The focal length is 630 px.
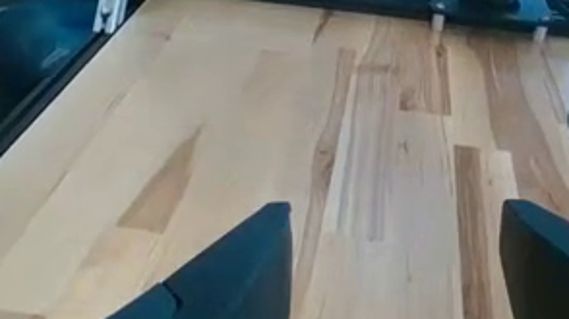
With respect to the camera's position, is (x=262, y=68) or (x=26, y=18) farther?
(x=26, y=18)

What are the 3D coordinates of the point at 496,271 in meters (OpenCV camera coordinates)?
(0.128, 0.067, 0.371)

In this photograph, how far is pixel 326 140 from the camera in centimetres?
47.2

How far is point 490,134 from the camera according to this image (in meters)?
0.48

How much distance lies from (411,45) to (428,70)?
0.05 m

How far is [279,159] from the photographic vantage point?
45.4 cm

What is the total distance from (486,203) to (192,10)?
0.37 m

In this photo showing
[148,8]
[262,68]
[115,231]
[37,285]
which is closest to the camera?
[37,285]

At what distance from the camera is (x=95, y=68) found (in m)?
0.55

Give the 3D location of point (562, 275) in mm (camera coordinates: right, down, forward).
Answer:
(37, 15, 80)

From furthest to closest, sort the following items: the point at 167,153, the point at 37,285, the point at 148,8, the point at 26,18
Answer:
the point at 26,18 → the point at 148,8 → the point at 167,153 → the point at 37,285

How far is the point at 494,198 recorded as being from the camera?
1.390 feet

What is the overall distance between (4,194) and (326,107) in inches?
9.36

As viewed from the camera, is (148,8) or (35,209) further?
(148,8)

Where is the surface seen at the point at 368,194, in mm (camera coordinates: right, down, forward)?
(58, 23, 425)

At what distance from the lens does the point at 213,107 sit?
504 millimetres

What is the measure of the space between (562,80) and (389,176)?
0.23 metres

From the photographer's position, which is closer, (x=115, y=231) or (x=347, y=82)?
(x=115, y=231)

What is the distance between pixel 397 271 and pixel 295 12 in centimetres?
36.0

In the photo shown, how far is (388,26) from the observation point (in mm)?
629

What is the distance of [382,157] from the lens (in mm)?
459

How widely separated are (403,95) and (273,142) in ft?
0.42

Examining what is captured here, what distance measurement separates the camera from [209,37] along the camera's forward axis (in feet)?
1.96
